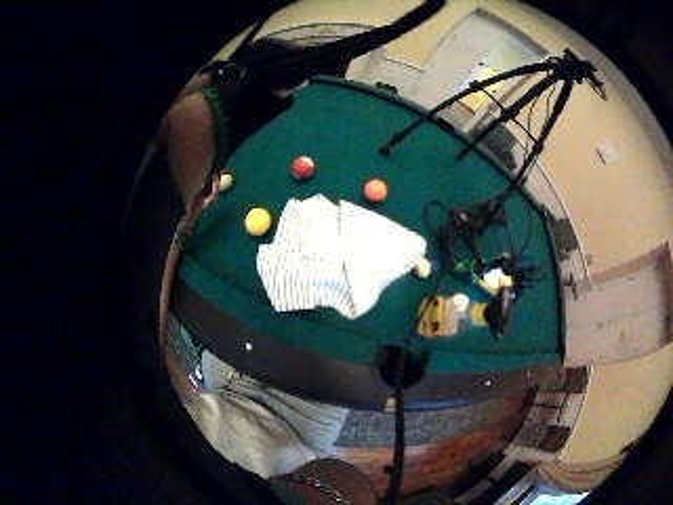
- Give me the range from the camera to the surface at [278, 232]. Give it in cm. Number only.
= 31.0
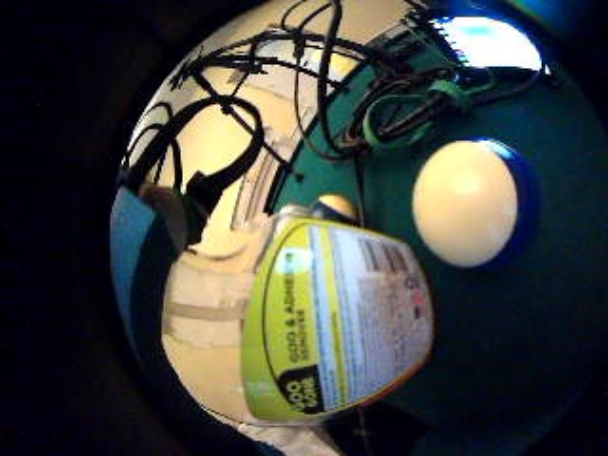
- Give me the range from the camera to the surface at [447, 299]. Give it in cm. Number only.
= 7.4
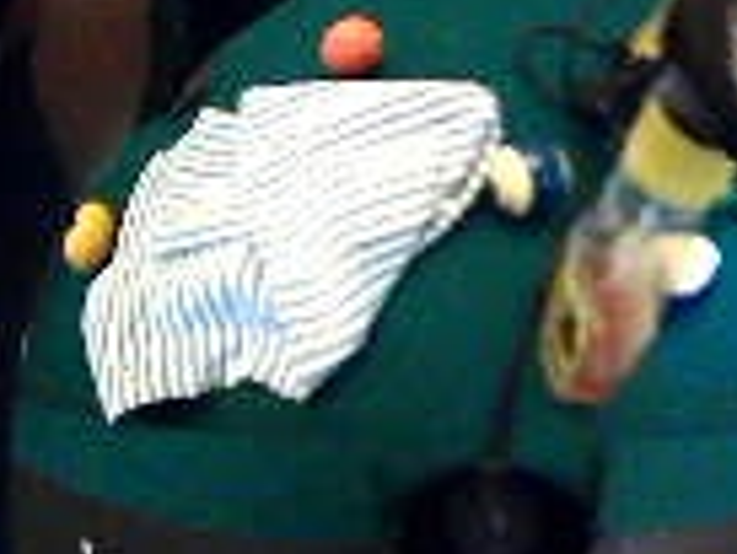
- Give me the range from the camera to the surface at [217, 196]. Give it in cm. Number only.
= 34.1
